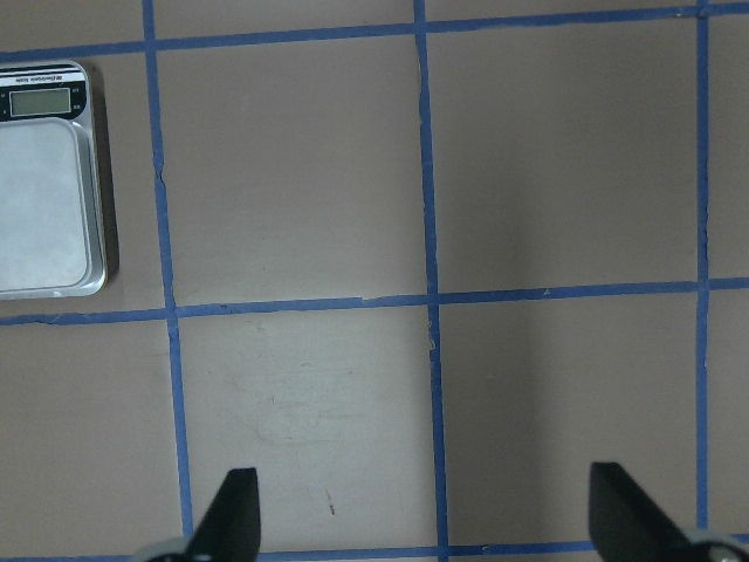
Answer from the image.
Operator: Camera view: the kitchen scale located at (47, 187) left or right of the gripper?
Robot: Left.
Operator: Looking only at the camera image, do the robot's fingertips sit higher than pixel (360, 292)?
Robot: No.
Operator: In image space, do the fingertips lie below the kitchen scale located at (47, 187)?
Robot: Yes.
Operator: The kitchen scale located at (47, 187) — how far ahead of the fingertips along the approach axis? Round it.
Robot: 31 centimeters.
